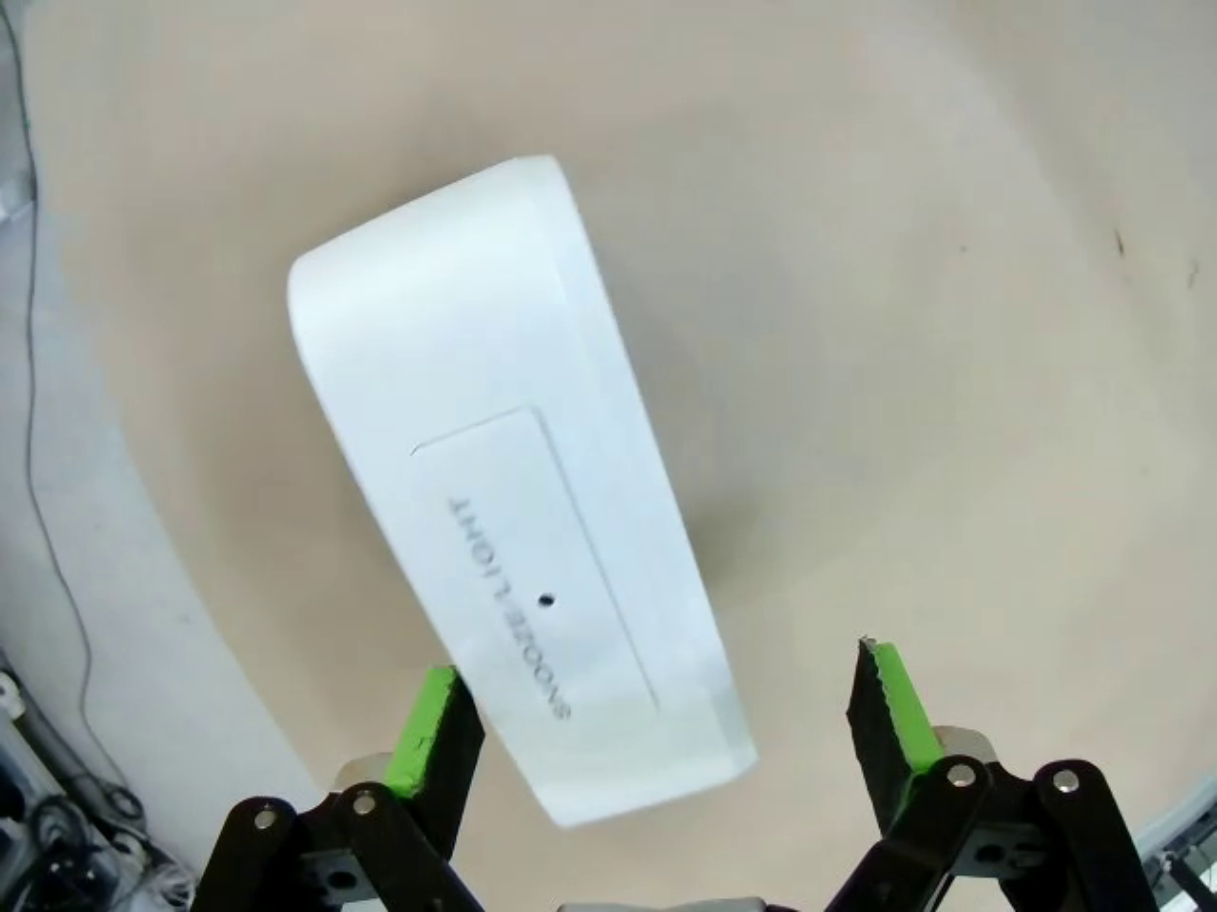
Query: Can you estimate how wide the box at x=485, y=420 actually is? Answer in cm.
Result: 4.6 centimeters
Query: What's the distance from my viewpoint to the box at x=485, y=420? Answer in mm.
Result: 104 millimeters
